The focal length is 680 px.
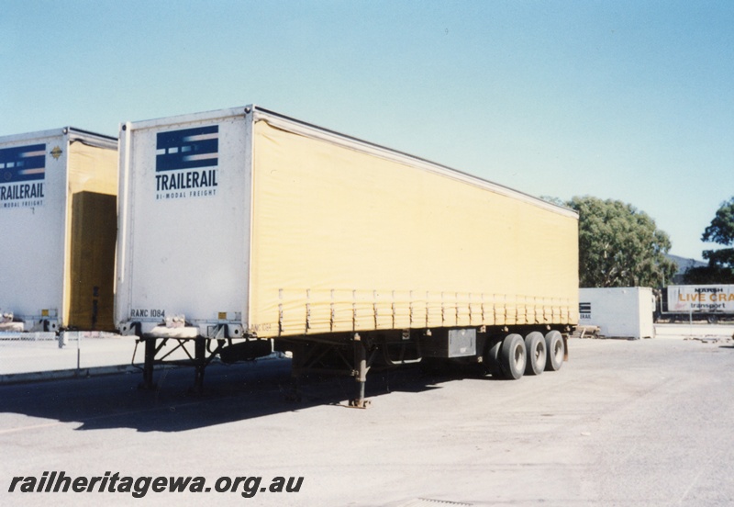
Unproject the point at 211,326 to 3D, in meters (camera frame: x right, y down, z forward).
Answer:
(-2.13, 1.00, 9.26)

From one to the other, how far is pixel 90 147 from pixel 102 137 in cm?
27

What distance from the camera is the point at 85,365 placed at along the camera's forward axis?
1870cm

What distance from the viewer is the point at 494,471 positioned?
287 inches

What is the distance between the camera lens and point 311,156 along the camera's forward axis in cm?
1019

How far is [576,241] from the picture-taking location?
20312 millimetres

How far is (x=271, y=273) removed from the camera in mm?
9289

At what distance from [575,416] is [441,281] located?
3.52 meters

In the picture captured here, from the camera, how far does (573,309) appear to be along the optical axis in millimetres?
19531

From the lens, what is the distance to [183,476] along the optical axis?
7.02 metres

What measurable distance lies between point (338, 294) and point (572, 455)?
13.7 ft

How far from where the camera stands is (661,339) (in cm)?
3728

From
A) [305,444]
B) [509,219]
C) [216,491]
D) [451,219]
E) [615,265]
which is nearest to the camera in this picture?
[216,491]

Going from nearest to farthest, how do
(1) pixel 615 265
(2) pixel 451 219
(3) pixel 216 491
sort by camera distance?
(3) pixel 216 491 → (2) pixel 451 219 → (1) pixel 615 265

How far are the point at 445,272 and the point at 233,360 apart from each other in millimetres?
4432

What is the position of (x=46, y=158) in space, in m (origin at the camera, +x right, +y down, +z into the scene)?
(-5.21, -1.54, 10.97)

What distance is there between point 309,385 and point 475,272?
4.36 meters

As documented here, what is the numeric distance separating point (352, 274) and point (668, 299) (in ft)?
181

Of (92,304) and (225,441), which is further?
(92,304)

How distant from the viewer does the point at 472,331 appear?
47.4 feet

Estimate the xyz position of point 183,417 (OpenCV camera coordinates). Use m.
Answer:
(-2.84, 2.53, 10.42)

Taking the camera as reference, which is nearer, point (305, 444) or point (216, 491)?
point (216, 491)

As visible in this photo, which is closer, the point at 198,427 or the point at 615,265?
the point at 198,427
